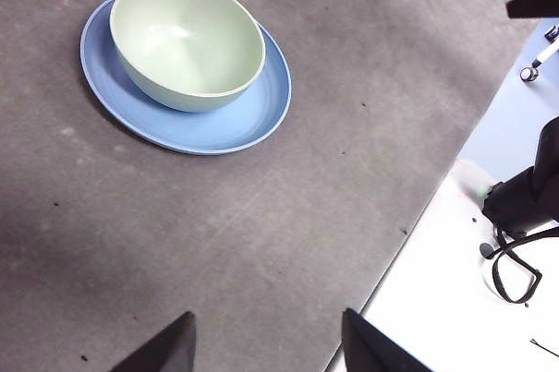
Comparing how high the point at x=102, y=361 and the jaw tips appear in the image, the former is lower.
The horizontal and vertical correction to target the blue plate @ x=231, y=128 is 1.6 inches left and 0.5 inches up.
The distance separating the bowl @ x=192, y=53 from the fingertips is 15.3 inches.
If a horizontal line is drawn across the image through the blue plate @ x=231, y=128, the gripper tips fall below it.
